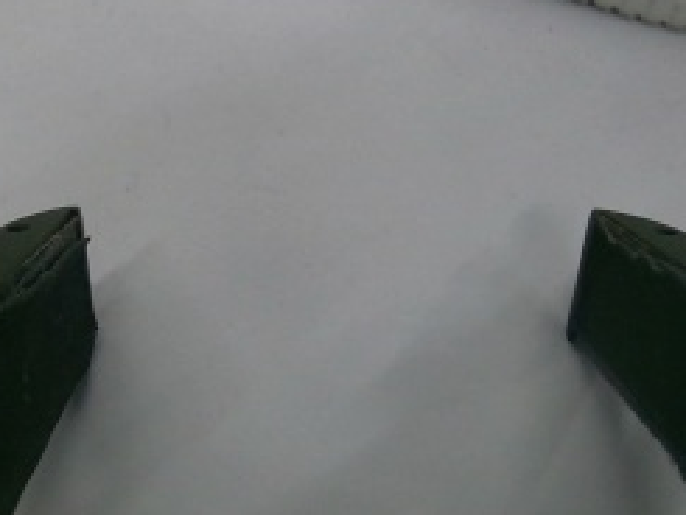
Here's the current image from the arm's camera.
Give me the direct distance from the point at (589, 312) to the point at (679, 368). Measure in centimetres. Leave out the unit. 1.9
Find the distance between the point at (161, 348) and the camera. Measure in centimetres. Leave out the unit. 10.0
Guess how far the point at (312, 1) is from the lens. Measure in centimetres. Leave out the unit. 13.7
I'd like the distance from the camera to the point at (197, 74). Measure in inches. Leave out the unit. 4.9
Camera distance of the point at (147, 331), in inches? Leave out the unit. 4.0
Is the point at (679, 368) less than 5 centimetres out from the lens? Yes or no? No
